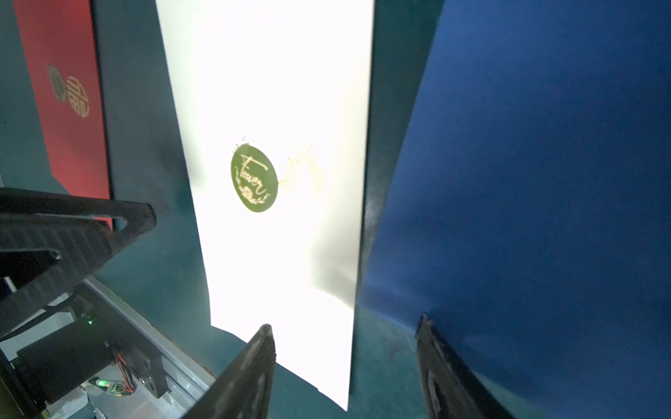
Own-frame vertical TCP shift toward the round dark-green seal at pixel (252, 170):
up
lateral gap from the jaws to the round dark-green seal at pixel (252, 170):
left by 0.043 metres
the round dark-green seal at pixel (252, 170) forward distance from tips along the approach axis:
0.043 metres
